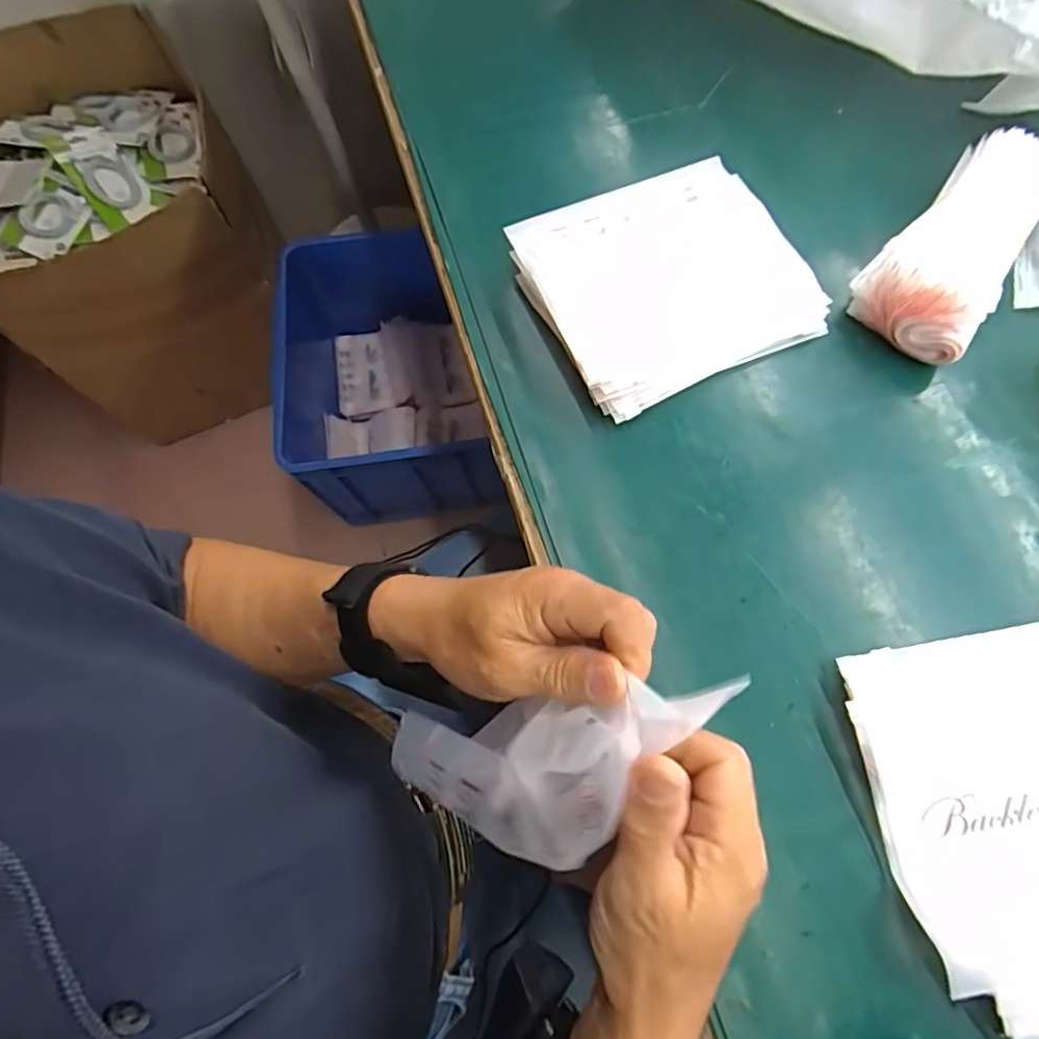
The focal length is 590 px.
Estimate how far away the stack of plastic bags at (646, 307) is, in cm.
45.0
